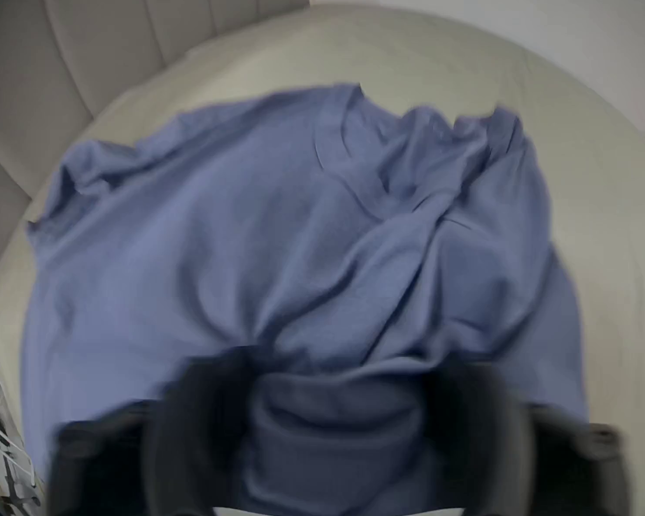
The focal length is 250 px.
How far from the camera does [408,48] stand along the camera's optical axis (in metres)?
0.242

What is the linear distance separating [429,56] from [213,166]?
300 millimetres

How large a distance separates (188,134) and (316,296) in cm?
20.7

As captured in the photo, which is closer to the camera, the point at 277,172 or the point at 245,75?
the point at 277,172

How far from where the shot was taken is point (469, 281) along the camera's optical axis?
133mm

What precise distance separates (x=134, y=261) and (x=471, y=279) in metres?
0.237

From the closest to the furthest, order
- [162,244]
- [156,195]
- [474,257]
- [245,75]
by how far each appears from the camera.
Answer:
[474,257] < [162,244] < [156,195] < [245,75]

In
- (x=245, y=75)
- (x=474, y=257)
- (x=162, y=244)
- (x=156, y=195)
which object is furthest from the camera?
(x=245, y=75)

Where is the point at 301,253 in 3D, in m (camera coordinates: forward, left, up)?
(0.146, 0.013, 0.003)

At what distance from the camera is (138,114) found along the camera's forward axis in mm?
203

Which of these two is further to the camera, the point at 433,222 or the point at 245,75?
the point at 245,75

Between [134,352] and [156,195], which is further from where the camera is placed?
[156,195]

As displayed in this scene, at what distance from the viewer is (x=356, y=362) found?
122 mm

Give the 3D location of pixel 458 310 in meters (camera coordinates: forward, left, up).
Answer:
(0.132, -0.081, -0.033)

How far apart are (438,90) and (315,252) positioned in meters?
0.194

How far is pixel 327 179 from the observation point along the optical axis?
0.171 meters

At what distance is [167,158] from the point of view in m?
0.198

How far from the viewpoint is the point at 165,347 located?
0.132 m

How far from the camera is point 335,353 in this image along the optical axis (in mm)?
123

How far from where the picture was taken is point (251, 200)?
16.9 centimetres

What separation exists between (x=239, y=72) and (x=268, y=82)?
61mm

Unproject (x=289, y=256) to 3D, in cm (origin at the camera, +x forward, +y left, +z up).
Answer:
(14.9, 2.0, 0.1)

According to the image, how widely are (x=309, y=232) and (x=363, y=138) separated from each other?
101 millimetres
